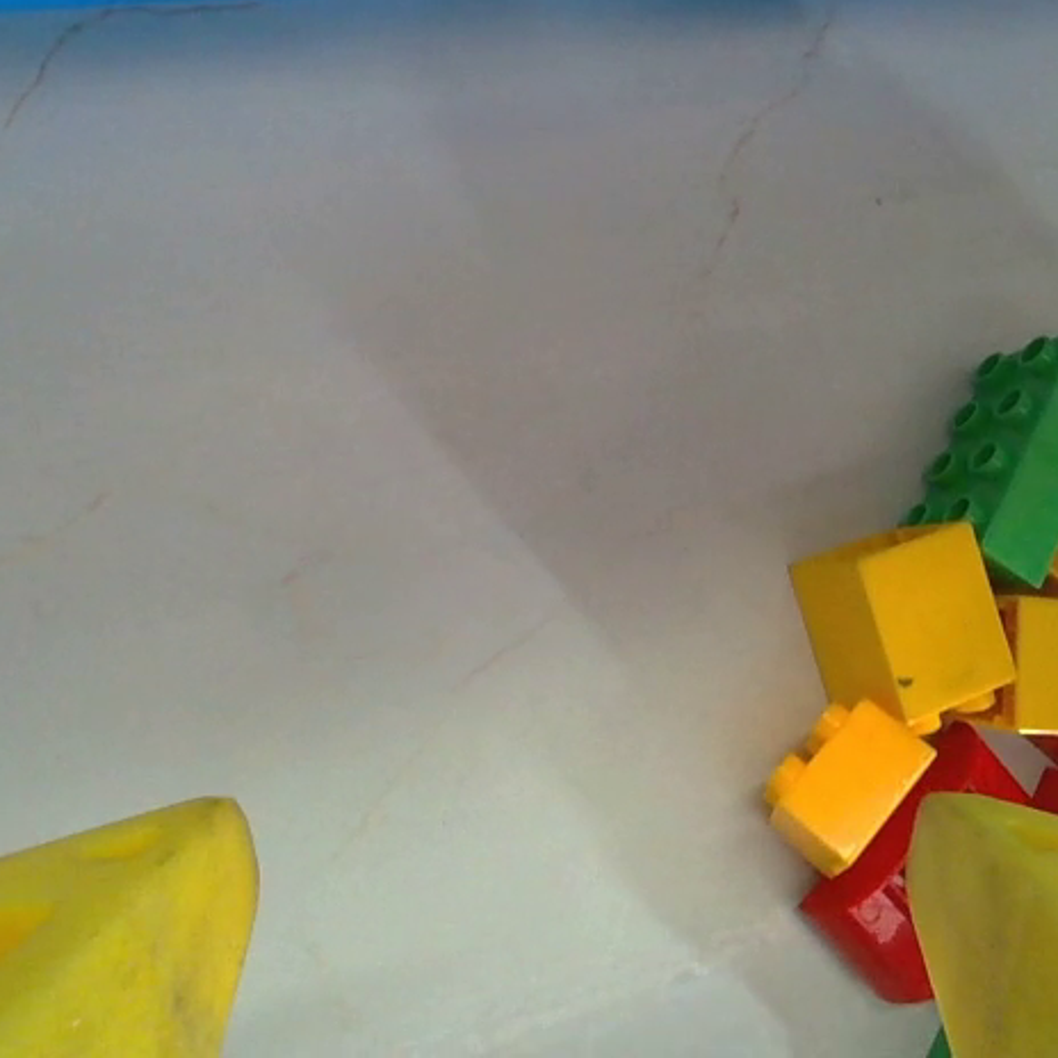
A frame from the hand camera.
<question>In 'from the camera, the yellow brick at (831,796) is on the ___ of the green brick at (1029,432)', which option is incorrect, right or left?</question>
<answer>Right.</answer>
<question>If someone viewed this photo upside down, would the green brick at (1029,432) look higher than the yellow brick at (831,796) to them?</question>
<answer>No.</answer>
<question>To move the view from the green brick at (1029,432) over to the yellow brick at (831,796), should the camera pan right or left?</question>
<answer>Left.</answer>
<question>With y measured upward from the image's bottom edge, which of the yellow brick at (831,796) or the green brick at (1029,432) comes first when sorting by y descending?</question>
<answer>The green brick.</answer>
